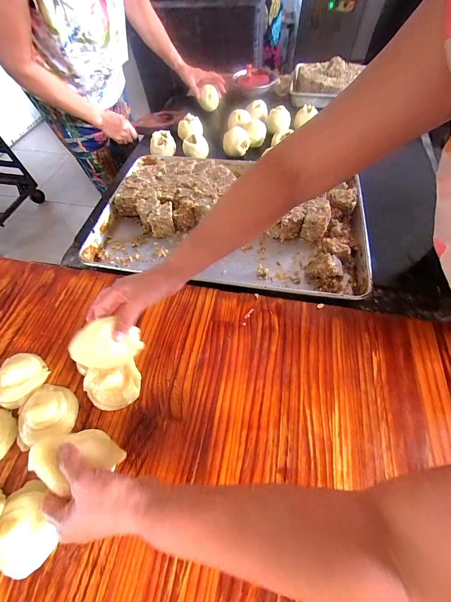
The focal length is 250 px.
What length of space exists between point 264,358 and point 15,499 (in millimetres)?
375

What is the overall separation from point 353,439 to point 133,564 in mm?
317

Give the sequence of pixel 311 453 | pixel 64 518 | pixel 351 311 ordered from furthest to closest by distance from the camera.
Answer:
pixel 351 311, pixel 311 453, pixel 64 518

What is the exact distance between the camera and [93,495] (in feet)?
0.77

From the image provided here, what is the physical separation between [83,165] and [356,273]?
111.2 centimetres

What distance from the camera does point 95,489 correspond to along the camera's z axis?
234mm

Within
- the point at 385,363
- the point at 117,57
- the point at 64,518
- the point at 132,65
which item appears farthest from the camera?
the point at 132,65

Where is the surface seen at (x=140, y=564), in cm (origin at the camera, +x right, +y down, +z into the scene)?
(-10.1, 31.3, 29.2)

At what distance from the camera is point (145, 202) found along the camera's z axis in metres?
0.58

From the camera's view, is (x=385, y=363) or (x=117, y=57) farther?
(x=117, y=57)

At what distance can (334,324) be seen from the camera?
0.43m

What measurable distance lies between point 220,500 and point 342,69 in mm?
1325

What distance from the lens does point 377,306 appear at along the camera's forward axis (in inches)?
20.00

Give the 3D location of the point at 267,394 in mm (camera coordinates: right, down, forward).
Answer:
(65, 143, 377)

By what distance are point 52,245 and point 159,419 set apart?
1818 mm

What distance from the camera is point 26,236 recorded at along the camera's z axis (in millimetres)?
1676

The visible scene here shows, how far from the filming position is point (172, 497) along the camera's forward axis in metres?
0.23

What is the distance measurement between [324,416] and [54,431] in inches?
15.38

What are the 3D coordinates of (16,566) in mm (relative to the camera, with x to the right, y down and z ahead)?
(-243, 310, 286)

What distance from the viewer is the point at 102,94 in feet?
2.78

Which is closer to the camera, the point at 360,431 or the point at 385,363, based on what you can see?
the point at 360,431

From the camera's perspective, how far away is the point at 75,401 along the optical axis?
37.7 centimetres

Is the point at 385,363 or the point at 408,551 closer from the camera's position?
the point at 408,551
